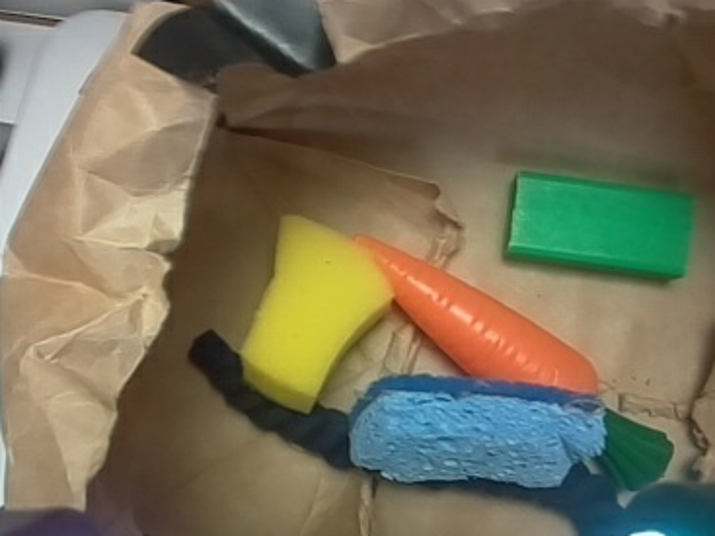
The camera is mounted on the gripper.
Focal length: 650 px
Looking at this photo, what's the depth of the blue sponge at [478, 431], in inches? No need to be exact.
That's 7 in.
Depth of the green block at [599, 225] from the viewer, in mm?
Close to 226 mm.
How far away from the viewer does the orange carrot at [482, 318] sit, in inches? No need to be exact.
Approximately 8 in.
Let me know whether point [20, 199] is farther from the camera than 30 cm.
No.
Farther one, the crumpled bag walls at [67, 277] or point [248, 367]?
Point [248, 367].
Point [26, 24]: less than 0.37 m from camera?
Yes.
